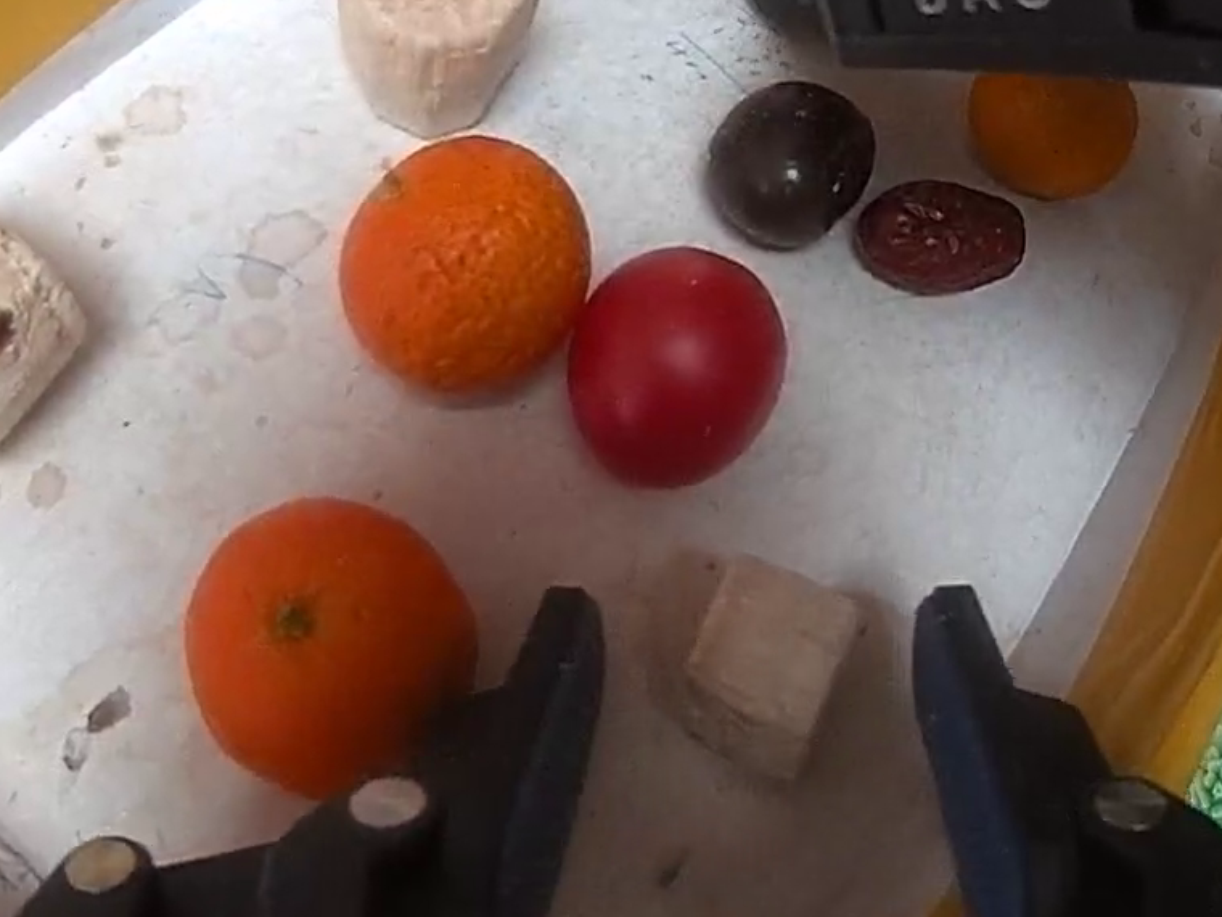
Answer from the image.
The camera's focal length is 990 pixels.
**Question:** Asked which side of the orange seen at (468, 248) the red date is on, which answer would be a lie, right or left? Format: JSON
**Answer:** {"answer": "left"}

**Question:** If the image were flipped so that left becomes right, which side of the red date would the red tomato seen at (674, 343) be on, right or left? Format: JSON
**Answer:** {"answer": "right"}

**Question:** In the camera image, the red tomato seen at (674, 343) is present on which side of the orange seen at (468, 248): right or left? Format: JSON
**Answer:** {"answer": "right"}

